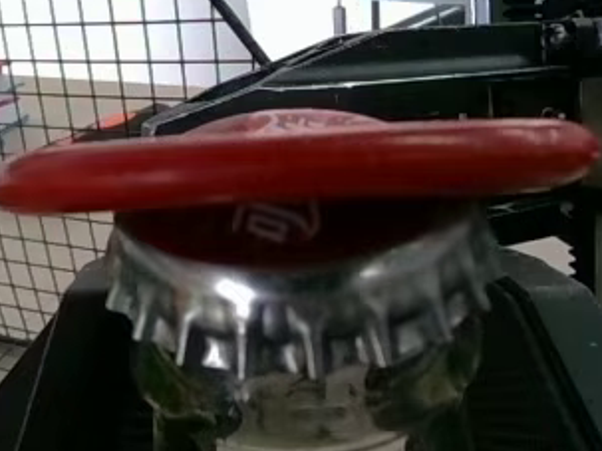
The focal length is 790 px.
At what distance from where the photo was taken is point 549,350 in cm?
7.1

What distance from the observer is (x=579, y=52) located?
12.8 cm

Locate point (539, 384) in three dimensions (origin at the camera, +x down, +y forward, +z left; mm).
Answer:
(14, 69, -20)

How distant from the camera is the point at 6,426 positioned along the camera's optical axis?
2.51 inches

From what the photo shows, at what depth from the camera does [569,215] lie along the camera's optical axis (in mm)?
137

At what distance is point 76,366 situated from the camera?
6.9cm

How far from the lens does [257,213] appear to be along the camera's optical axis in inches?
2.53

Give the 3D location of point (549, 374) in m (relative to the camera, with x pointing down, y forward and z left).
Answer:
(0.013, 0.069, -0.021)

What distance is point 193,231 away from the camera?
64 millimetres

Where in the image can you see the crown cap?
[293, 271]

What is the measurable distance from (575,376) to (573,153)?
0.070ft

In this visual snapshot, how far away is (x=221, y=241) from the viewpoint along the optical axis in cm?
6.4
